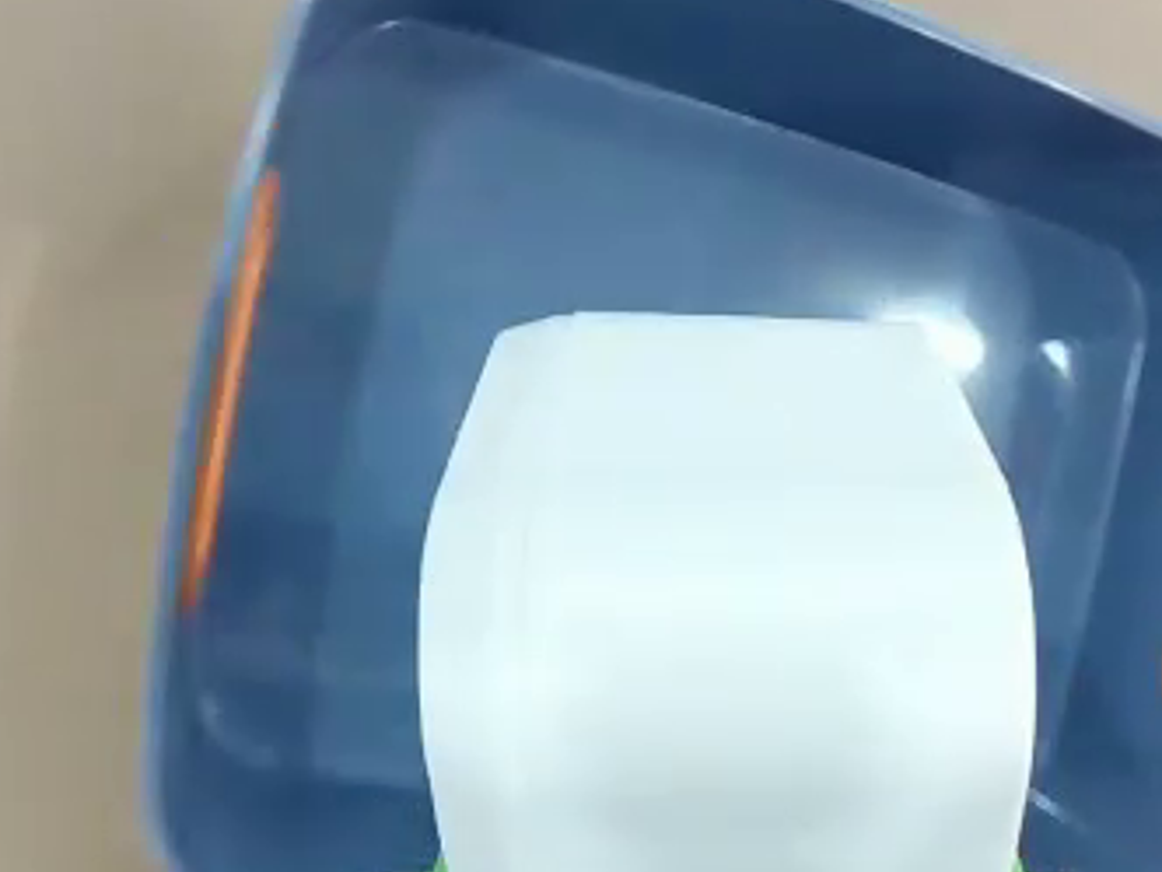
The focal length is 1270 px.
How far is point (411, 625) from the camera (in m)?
0.31
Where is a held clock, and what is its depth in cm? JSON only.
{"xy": [726, 681], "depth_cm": 8.7}
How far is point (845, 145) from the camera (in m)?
0.33
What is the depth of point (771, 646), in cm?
8.6
